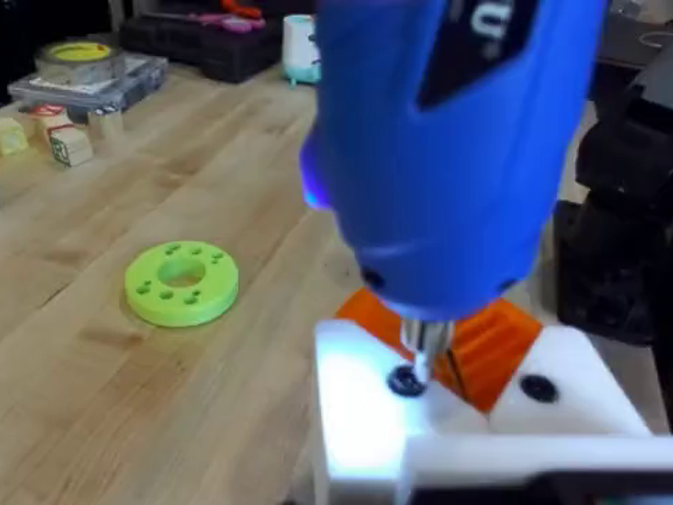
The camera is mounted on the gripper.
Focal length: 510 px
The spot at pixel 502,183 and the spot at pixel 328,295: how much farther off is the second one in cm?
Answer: 34.6
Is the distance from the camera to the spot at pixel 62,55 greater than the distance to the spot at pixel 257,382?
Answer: Yes
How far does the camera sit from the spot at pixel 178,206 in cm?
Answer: 50.3
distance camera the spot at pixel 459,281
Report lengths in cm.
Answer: 8.8
